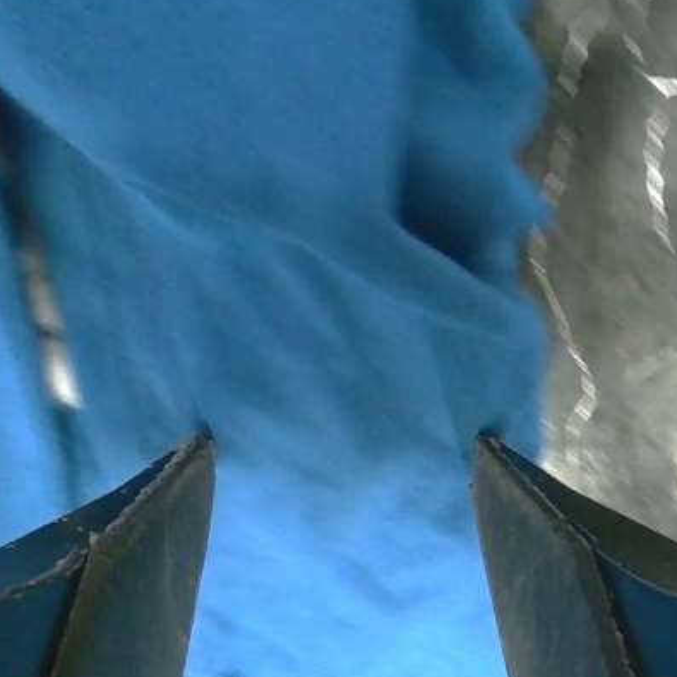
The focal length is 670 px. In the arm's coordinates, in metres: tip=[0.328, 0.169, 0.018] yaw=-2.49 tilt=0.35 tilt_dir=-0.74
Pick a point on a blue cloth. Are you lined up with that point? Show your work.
Blue cloth: at (281, 206)
Going straight down, the gripper lands at: (340, 450)
Offset right in the image ≈ -0.010 m
Offset up in the image ≈ 0.056 m
Image right, in the arm's axes = (cos(yaw), sin(yaw)) = (cos(-2.49), sin(-2.49)) = (-0.795, -0.606)
Image up, in the arm's axes = (-sin(yaw), cos(yaw)) = (0.606, -0.795)
Move = offset right · image right + offset up · image up = -0.010 · (-0.795, -0.606) + 0.056 · (0.606, -0.795) = (0.042, -0.038) m
Target = tip + move = (0.328, 0.169) + (0.042, -0.038) = (0.370, 0.131) m
Length of the move = √(0.042² + (-0.038)²) = 0.057 m
Lined up (within 0.02 m)? 0.057 ≥ 0.02, so no
